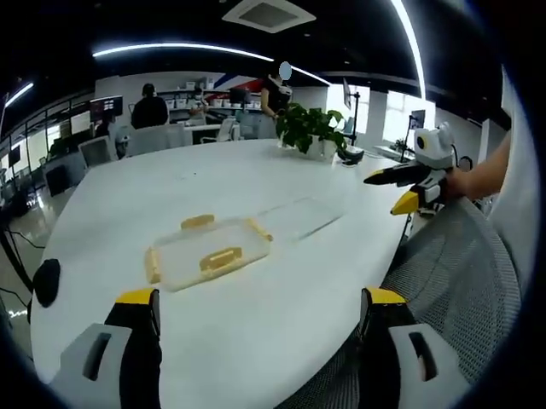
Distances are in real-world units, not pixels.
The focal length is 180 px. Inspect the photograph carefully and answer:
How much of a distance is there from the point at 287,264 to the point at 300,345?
0.127 meters

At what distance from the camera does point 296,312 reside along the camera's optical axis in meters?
0.187

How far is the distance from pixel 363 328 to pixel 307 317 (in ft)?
0.441

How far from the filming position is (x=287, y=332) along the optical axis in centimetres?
16.2

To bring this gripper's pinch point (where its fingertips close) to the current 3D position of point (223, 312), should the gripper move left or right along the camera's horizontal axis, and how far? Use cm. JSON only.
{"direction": "left", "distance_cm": 5.0}

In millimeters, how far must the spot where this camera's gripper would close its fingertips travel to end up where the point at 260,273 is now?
122

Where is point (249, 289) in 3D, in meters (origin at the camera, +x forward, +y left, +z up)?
(0.214, 0.025, -0.105)

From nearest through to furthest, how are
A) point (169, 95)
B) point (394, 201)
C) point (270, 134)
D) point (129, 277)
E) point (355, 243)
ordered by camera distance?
point (129, 277)
point (355, 243)
point (394, 201)
point (270, 134)
point (169, 95)

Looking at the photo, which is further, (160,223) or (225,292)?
(160,223)

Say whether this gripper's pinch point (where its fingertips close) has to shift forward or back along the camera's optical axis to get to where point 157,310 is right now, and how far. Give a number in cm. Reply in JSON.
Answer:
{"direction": "back", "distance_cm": 4.5}

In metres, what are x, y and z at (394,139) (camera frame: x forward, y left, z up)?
(4.373, -3.941, 2.119)

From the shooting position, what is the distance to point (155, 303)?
0.080 meters

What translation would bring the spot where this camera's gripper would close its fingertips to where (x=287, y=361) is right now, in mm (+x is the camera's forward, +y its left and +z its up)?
(6, -22, -104)

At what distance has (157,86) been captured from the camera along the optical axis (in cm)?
366.7

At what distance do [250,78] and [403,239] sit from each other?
246.63 inches

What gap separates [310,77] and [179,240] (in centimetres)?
718.4

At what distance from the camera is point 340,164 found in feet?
2.803

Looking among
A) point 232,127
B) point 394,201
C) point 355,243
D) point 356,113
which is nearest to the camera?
point 355,243

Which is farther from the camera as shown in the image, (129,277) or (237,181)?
(237,181)

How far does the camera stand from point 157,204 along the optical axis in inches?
14.88

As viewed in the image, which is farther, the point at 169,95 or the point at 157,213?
the point at 169,95

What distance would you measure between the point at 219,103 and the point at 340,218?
5495 millimetres

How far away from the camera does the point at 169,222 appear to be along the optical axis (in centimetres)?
32.2

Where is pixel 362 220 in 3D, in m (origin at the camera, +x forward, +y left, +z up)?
(0.387, -0.220, -0.032)

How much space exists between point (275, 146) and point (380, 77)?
210.04 inches

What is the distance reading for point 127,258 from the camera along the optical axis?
0.723ft

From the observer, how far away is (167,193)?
0.437 meters
